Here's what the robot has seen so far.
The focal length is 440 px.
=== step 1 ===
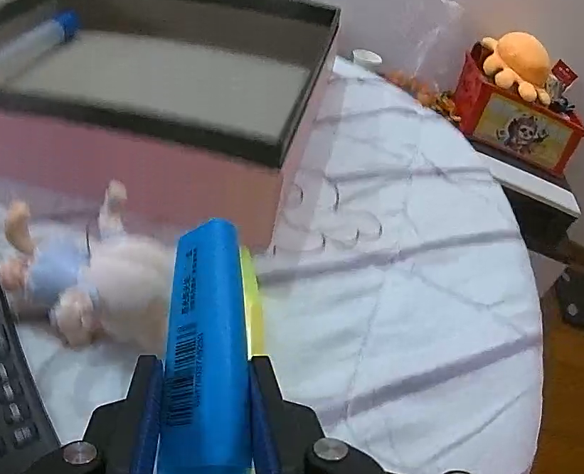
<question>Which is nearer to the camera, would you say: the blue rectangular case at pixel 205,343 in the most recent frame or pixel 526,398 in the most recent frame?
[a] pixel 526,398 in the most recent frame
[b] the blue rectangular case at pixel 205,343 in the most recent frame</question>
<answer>b</answer>
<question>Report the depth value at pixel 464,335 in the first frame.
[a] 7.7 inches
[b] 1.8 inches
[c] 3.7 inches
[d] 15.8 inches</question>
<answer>a</answer>
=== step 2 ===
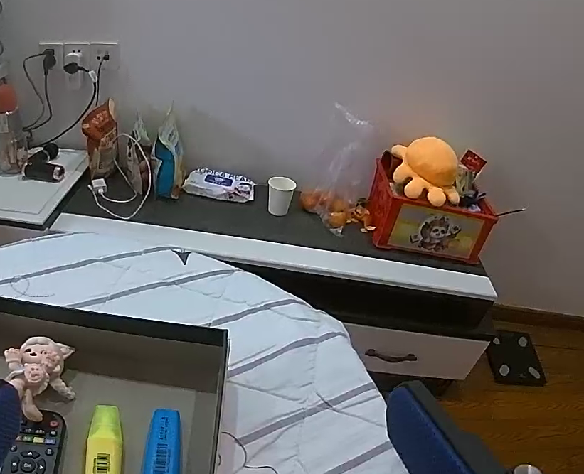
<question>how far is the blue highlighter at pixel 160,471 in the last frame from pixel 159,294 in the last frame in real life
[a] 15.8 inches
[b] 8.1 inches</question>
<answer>b</answer>
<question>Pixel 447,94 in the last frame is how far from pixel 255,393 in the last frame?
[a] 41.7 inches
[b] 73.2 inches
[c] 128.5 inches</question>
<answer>a</answer>
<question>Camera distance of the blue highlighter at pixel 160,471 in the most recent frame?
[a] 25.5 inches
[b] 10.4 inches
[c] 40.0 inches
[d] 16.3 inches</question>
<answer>b</answer>
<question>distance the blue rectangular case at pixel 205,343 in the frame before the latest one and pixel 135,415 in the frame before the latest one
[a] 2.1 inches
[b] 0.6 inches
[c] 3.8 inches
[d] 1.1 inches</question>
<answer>d</answer>
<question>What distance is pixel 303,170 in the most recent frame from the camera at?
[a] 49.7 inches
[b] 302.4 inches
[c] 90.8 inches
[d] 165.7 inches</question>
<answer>a</answer>
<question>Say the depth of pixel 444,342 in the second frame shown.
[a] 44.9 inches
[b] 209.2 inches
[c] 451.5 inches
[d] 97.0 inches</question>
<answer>a</answer>
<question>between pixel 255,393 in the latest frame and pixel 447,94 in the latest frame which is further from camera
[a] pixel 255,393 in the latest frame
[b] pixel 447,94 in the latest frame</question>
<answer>b</answer>
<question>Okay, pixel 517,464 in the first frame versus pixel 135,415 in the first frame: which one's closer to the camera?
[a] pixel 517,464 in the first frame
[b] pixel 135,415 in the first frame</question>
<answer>b</answer>
